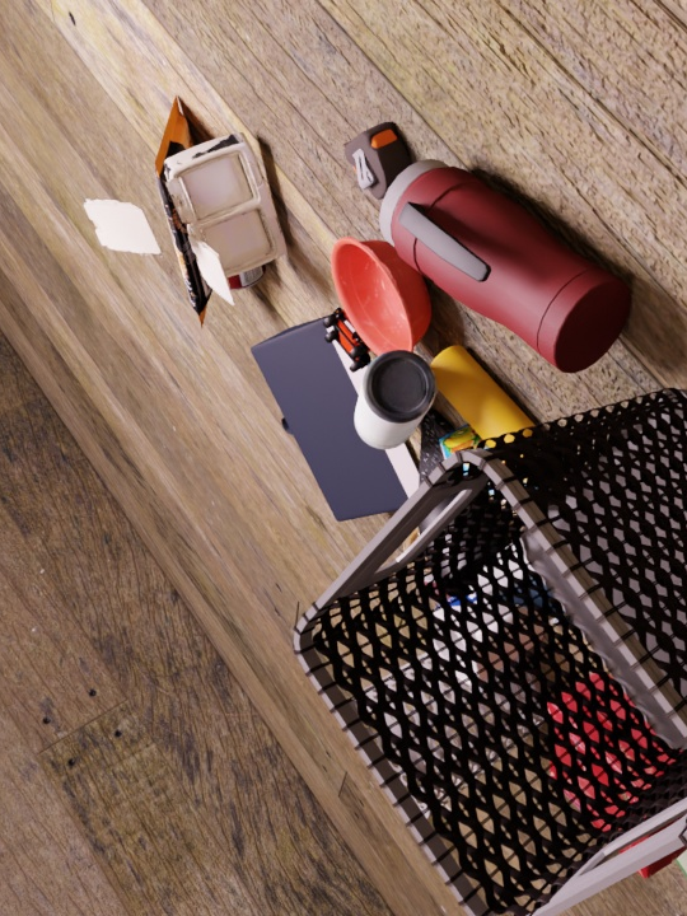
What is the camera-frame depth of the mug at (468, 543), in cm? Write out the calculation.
Edges: (505, 501), (430, 591)
Actual size across the view ≈ 12.1 cm
Size in pixels = √((505 - 430)² + (591 - 501)²) = 117 px
Focal length ≈ 1170 px
Distance = focal length · actual size / size in pixels = 1170 · 12.1 / 117 = 121.0 cm
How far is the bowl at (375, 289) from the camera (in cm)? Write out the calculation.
Edges: (379, 240), (379, 355)
Actual size across the view ≈ 10.8 cm
Size in pixels = 355 - 240 = 115 px
Distance = focal length · actual size / size in pixels = 1170 · 10.8 / 115 = 109.9 cm
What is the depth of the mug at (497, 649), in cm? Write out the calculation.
Edges: (451, 638), (546, 638)
Actual size across the view ≈ 10.0 cm
Size in pixels = 546 - 451 = 95 px
Distance = focal length · actual size / size in pixels = 1170 · 10.0 / 95 = 123.2 cm
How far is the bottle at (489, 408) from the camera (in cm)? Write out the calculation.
Edges: (452, 345), (488, 441)
Actual size across the view ≈ 9.1 cm
Size in pixels = √((488 - 452)² + (441 - 345)²) = 103 px
Distance = focal length · actual size / size in pixels = 1170 · 9.1 / 103 = 103.4 cm
